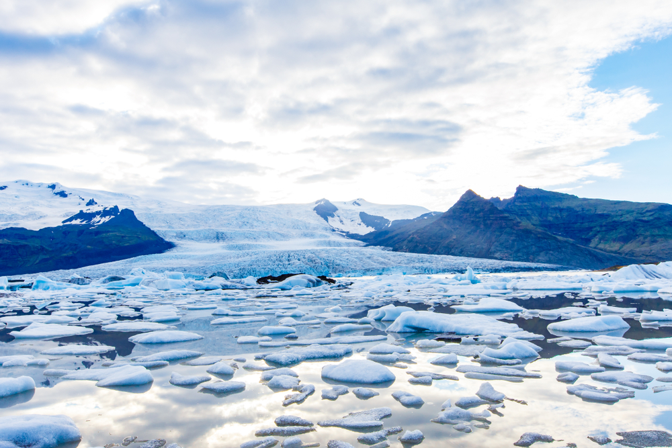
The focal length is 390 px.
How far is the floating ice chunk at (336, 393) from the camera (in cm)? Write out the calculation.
Edge pixels: (321, 397), (348, 387)
Physical span ≈ 25.7 cm
Span in pixels = √((348 − 321)² + (397 − 387)²) = 29 px
Depth = focal length × physical span ÷ span in pixels = 390 × 25.7 ÷ 29 = 345.6 cm
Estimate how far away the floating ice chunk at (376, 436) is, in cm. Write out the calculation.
Edge pixels: (357, 439), (402, 429)
Physical span ≈ 30.1 cm
Span in pixels = √((402 − 357)² + (439 − 429)²) = 46 px
Depth = focal length × physical span ÷ span in pixels = 390 × 30.1 ÷ 46 = 255.2 cm
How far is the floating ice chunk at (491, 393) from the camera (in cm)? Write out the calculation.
Edge pixels: (481, 384), (502, 400)
Physical span ≈ 23.0 cm
Span in pixels = √((502 − 481)² + (400 − 384)²) = 26 px
Depth = focal length × physical span ÷ span in pixels = 390 × 23.0 ÷ 26 = 345.0 cm
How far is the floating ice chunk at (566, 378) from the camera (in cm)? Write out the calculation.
Edge pixels: (557, 375), (577, 379)
Physical span ≈ 19.8 cm
Span in pixels = √((577 − 557)² + (379 − 375)²) = 20 px
Depth = focal length × physical span ÷ span in pixels = 390 × 19.8 ÷ 20 = 386.1 cm
